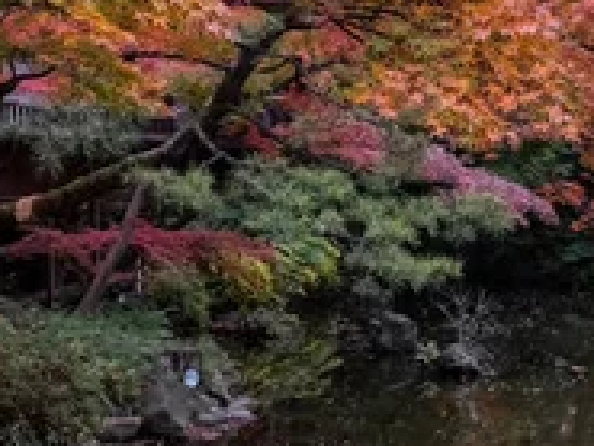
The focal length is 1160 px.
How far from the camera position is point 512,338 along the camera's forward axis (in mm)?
16263

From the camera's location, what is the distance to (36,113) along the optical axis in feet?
41.7

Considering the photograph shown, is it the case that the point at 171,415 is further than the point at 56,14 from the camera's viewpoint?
Yes

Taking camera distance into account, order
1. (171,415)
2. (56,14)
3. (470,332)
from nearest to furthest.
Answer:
1. (56,14)
2. (171,415)
3. (470,332)

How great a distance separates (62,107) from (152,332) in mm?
2686

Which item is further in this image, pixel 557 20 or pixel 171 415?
pixel 171 415

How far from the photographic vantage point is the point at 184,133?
33.2 ft

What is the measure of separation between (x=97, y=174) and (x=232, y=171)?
250 cm

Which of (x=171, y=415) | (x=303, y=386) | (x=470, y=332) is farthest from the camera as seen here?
(x=470, y=332)

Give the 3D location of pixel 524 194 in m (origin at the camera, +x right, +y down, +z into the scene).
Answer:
(2.60, -0.34, 14.10)

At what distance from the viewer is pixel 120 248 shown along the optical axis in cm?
1165

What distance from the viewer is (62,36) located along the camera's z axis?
297 inches

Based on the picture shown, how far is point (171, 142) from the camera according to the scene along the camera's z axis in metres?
10.5

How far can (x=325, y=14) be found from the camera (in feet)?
22.6

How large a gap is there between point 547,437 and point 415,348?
13.0ft

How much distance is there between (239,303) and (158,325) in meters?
2.53

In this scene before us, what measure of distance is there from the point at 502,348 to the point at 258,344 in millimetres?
3379

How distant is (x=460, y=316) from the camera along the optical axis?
1563cm

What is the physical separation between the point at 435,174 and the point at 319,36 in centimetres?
474

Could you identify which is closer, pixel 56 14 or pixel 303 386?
pixel 56 14

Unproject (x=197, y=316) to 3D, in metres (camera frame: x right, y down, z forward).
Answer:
(-1.09, 1.01, 12.58)

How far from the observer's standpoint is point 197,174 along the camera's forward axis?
11.6 m

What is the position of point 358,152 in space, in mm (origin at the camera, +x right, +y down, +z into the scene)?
(611, -740, 12434)
